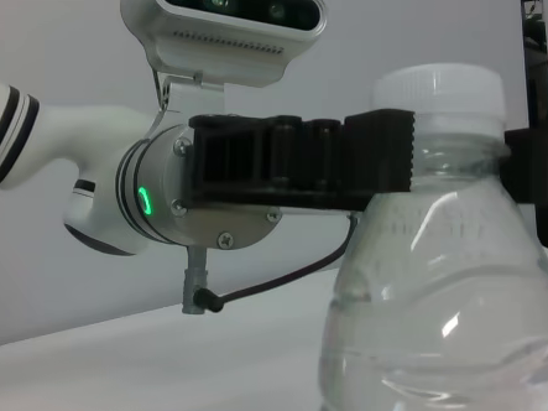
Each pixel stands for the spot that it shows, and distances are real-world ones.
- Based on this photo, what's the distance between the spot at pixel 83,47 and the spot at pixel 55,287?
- 25.1 cm
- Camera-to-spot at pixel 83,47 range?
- 73.5 cm
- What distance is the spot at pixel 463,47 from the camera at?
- 82.0 cm
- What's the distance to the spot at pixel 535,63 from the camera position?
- 85.2 cm
